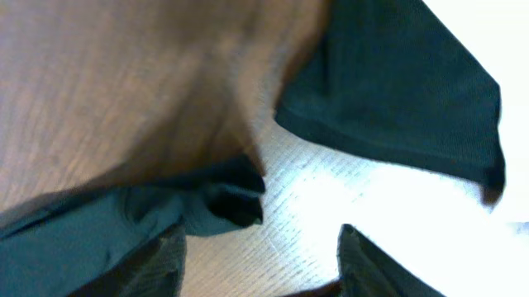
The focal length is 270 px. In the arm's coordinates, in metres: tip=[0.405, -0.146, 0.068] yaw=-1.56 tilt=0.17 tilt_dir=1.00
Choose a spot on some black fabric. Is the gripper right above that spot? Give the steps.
Black fabric: pixel (390, 99)
Going straight down, the gripper lands at: (280, 162)
Gap right in the picture: about 0.055 m
Gap up in the picture: about 0.043 m
Picture right, in the arm's axes = (cos(yaw), sin(yaw)) = (cos(-1.56), sin(-1.56)) = (0.011, -1.000)
Picture up, in the arm's axes = (-sin(yaw), cos(yaw)) = (1.000, 0.011)
Move = gap right * picture right + gap up * picture up = 0.055 * (0.011, -1.000) + 0.043 * (1.000, 0.011) = (0.044, -0.055) m
Target = tip + move = (0.405, -0.146) + (0.044, -0.055) = (0.449, -0.201) m
Length of the move = sqrt(0.044^2 + (-0.055)^2) = 0.070 m
Lined up (within 0.02 m)? 0.070 >= 0.02, so no
